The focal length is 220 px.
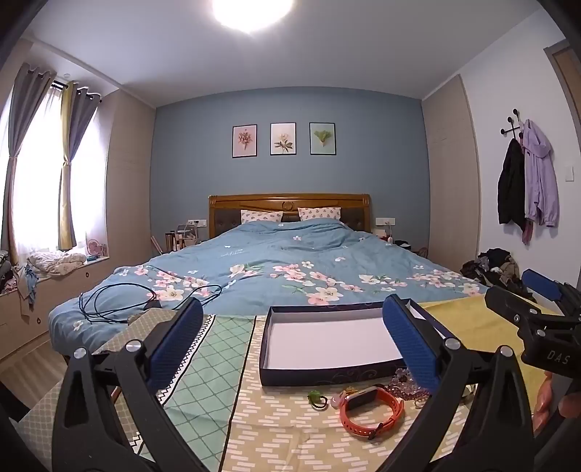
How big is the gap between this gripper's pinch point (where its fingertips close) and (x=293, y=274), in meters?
0.736

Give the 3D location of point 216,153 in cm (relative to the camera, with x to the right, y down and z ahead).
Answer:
(-91.0, -96.3, 244.0)

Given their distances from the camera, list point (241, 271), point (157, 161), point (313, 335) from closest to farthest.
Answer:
1. point (313, 335)
2. point (241, 271)
3. point (157, 161)

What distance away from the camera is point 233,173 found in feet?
8.072

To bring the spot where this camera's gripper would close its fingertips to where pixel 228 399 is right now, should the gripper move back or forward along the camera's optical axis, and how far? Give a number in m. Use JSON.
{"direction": "forward", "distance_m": 0.075}

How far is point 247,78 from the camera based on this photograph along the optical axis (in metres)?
2.077

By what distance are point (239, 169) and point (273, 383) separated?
247.5 cm

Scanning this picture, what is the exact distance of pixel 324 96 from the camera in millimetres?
2331

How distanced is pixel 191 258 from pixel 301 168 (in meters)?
1.657

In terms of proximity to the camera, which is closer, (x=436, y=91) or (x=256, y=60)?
(x=256, y=60)

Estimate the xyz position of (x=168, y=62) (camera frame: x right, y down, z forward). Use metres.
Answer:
(-1.243, -1.720, 1.476)

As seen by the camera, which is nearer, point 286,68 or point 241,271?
point 241,271

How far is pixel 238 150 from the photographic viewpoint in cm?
243.0

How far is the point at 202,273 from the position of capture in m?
1.045

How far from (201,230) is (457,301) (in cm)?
259.5

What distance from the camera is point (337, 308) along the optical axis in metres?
0.418

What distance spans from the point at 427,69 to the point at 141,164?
3534mm

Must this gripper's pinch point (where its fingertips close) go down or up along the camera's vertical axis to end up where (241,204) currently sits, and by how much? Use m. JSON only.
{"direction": "up", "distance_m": 0.363}

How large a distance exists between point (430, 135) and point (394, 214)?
3.784ft

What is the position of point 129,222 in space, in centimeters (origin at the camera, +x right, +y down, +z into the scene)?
(-192.5, -14.7, 212.5)

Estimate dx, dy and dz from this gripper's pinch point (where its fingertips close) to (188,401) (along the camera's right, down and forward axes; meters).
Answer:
(-0.125, 0.165, 0.060)

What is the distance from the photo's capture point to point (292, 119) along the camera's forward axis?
2375 millimetres

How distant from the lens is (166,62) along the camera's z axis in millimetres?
1464

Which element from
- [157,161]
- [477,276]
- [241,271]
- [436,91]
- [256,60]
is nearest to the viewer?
[241,271]

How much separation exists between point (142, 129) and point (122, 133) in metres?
0.398

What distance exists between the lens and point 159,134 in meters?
2.423
